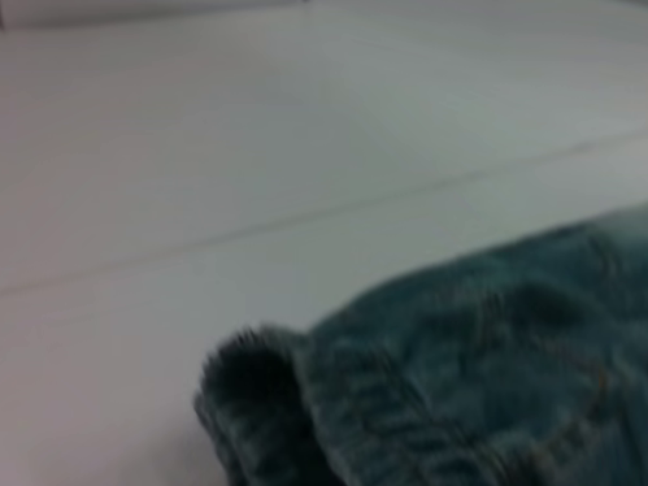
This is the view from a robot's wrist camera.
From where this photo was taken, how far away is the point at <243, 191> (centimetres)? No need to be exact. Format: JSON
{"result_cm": 53}
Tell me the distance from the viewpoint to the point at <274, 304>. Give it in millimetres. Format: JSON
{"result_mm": 411}
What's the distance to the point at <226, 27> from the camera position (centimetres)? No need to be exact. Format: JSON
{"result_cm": 94}
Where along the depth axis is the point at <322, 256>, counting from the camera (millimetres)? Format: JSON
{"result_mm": 456}
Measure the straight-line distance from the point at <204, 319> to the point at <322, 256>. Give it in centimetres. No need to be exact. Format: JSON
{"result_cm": 9}
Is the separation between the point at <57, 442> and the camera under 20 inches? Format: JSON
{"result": true}
